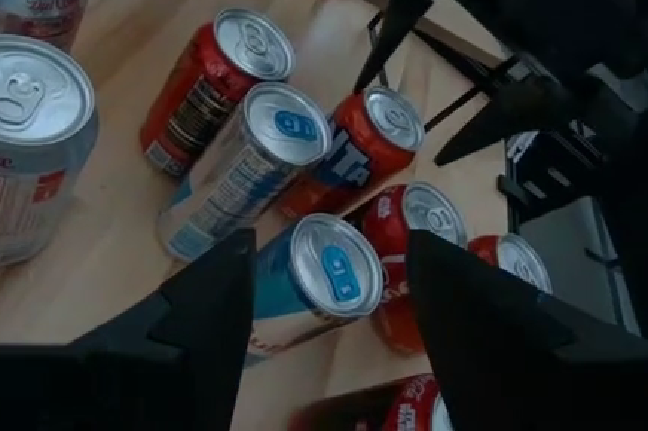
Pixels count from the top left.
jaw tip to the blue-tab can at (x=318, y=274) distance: 107 millimetres.
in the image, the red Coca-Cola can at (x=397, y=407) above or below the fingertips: Below.
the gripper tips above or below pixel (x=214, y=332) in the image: Above.
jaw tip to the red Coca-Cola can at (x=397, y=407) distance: 164 millimetres.
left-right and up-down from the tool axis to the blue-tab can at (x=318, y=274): 2 millimetres to the right / 61 millimetres down.
